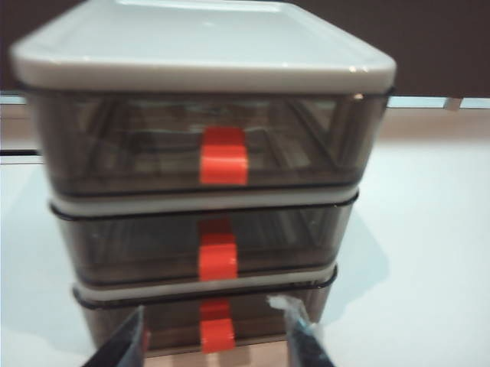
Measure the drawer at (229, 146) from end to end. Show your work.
Actual size ≈ 12.4 cm
Endpoints: (41, 144), (371, 148)
Size in the image = √((371 - 41)² + (148 - 144)²) = 330 px
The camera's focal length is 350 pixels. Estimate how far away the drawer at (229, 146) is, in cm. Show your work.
Depth = focal length · actual size / size in the image = 350 · 12.4 / 330 = 13.2 cm
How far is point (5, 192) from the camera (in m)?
0.311
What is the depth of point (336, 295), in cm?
23.4
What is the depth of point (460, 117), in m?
0.541
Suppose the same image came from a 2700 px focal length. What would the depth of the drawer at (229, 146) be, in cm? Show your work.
Depth = focal length · actual size / size in the image = 2700 · 12.4 / 330 = 101.5 cm
